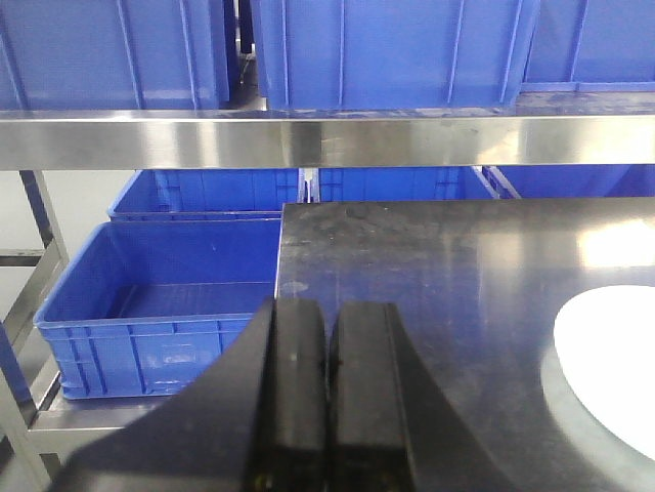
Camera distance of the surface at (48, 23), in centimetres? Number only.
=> 53.8
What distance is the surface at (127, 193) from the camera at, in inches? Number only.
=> 47.5
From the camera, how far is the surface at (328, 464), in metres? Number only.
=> 0.076
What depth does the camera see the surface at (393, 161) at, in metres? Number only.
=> 0.577
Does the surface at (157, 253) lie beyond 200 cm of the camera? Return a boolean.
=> False
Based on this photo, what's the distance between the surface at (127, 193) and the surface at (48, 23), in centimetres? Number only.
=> 70.2
